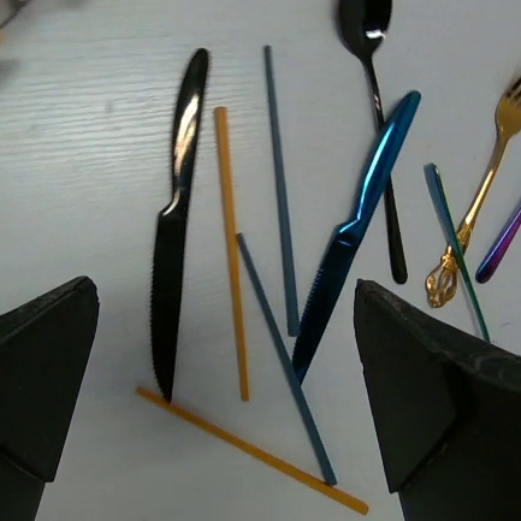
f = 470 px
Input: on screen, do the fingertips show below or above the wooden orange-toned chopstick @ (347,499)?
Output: Above
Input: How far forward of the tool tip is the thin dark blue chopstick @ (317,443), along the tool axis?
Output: 0.5 inches
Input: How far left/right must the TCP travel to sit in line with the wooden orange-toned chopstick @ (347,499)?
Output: Right by 3.2 inches
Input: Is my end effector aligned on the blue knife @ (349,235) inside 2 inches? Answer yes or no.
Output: No
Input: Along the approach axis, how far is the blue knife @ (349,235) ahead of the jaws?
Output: 4.7 inches
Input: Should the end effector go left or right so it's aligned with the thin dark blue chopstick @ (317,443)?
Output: Right
